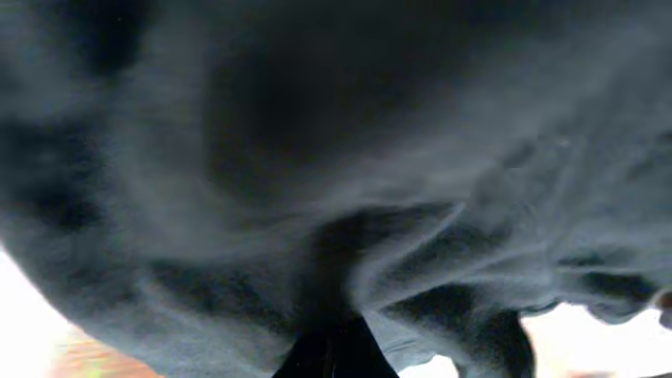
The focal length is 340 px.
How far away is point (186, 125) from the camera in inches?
2.77

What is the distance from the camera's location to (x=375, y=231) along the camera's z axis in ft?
0.304

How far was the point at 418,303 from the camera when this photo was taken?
117mm

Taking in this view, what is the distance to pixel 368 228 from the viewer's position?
9.2 cm

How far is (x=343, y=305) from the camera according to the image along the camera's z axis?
3.26 inches
